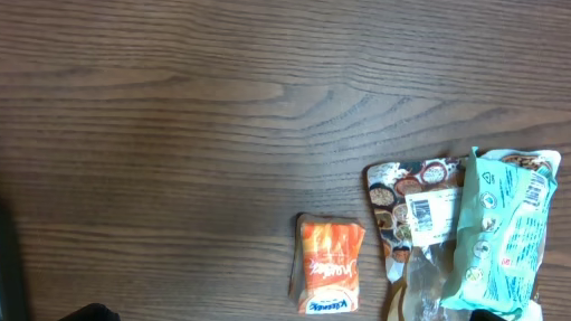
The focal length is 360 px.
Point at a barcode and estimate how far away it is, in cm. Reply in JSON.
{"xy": [419, 206], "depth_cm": 27.6}
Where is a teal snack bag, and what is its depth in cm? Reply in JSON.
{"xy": [508, 183], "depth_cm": 26.2}
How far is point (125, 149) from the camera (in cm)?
28.4
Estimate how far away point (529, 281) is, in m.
0.269
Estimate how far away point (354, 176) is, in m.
0.299
